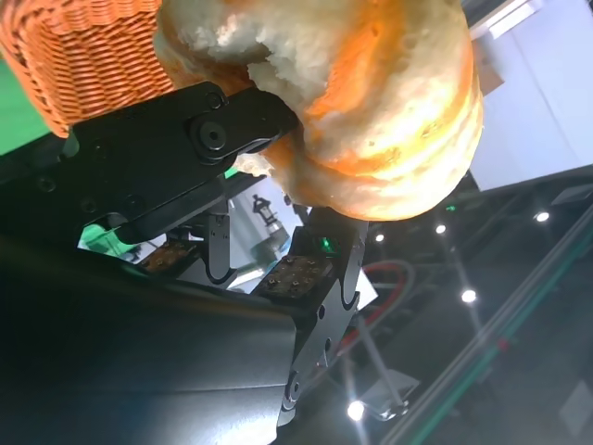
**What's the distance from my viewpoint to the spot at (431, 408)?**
284.0 centimetres

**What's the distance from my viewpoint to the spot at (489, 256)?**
412.8 centimetres

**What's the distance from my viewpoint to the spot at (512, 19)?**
184.0 centimetres

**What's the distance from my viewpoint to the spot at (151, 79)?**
35.2 centimetres

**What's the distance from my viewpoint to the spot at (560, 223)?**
385.7 centimetres

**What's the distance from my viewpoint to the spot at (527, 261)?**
365.3 centimetres

